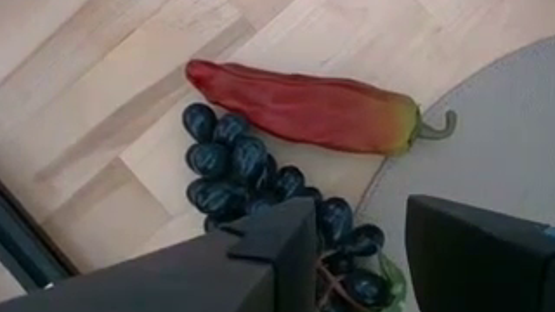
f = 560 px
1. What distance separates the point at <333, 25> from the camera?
12.6 in
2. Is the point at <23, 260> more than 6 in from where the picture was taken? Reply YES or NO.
YES
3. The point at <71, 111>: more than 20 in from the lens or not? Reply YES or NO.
NO
